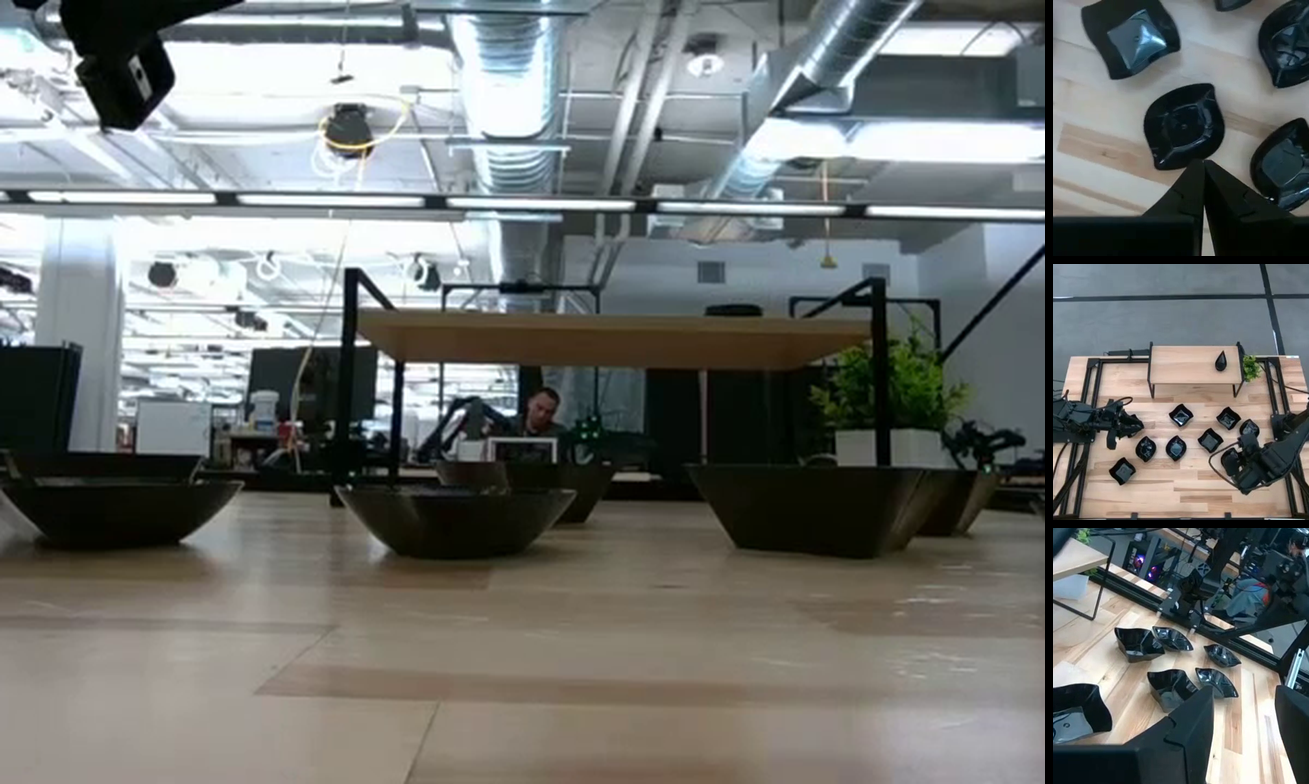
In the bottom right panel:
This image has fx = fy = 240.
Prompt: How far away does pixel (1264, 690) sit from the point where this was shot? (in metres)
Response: Pixel (1264, 690) sits about 0.620 metres away.

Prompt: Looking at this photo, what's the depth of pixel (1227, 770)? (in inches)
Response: About 15.3 inches.

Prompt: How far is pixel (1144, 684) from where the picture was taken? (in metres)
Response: The depth is 0.480 metres.

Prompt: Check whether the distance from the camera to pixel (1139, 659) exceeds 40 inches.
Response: No.

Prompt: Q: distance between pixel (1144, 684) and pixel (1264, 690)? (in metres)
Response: Around 0.326 metres.

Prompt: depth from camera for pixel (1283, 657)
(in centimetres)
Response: Looks like 70.8 centimetres.

